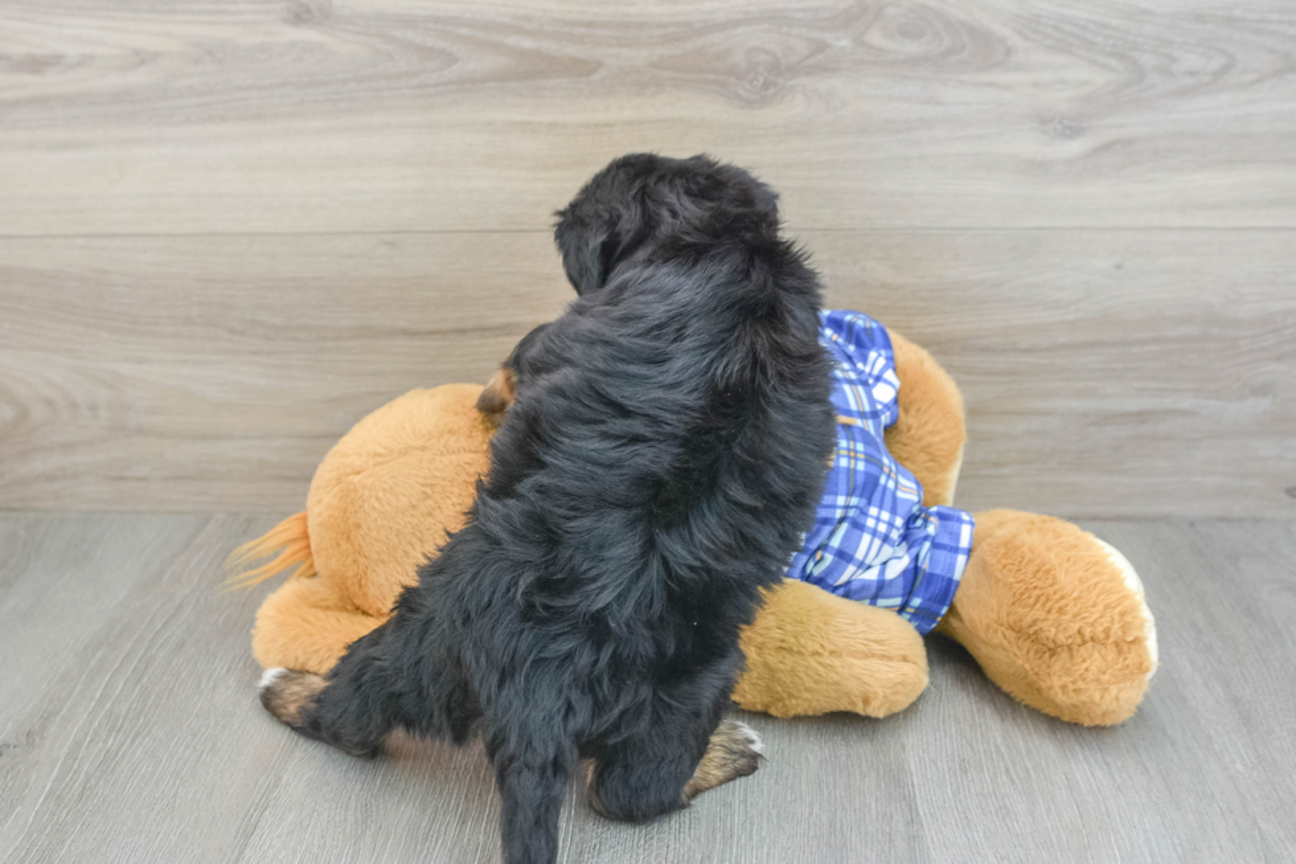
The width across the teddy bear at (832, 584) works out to 21.0 cm.
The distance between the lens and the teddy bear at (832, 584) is 58.6 cm.
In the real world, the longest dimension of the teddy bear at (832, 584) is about 47.0 cm.
